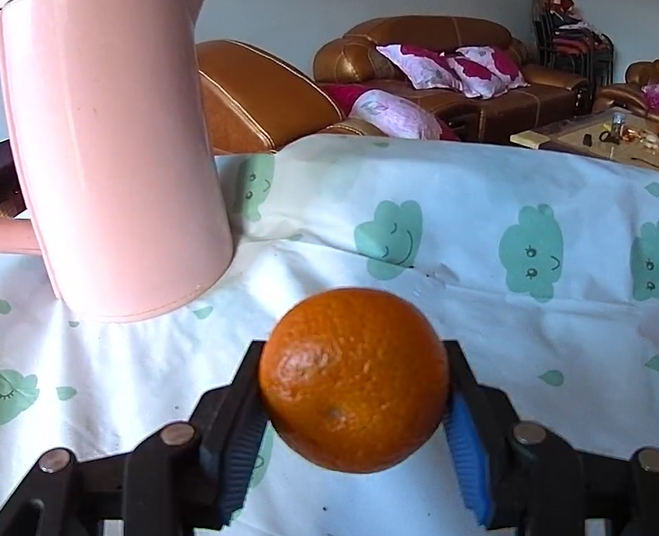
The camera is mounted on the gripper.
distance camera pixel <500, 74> About 2.525 m.
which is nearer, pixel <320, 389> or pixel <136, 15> Pixel <320, 389>.
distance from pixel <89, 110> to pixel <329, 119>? About 0.961 m.
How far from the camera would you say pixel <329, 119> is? About 1.089 m.
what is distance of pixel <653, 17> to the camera About 2.634 m.
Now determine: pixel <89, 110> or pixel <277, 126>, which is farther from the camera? Pixel <277, 126>.
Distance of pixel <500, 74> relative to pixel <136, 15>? About 2.910 m.
